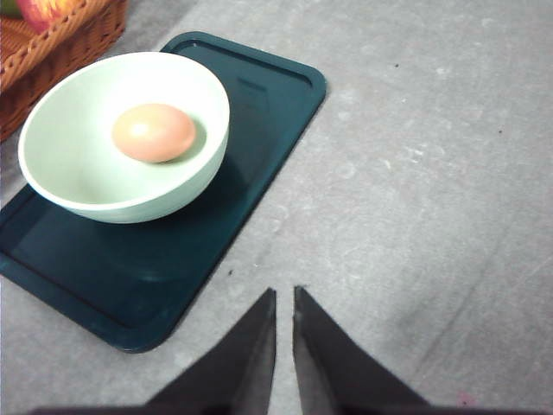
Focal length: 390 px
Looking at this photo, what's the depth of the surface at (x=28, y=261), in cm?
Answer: I'd say 26.8 centimeters.
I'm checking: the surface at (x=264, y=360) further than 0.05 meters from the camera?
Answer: Yes.
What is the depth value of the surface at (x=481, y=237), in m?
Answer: I'd estimate 0.267 meters.
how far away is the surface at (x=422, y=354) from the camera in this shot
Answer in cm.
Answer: It's roughly 23.1 centimeters from the lens.
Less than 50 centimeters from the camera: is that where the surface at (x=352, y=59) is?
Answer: Yes.
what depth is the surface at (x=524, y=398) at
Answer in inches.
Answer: Maybe 8.6 inches.
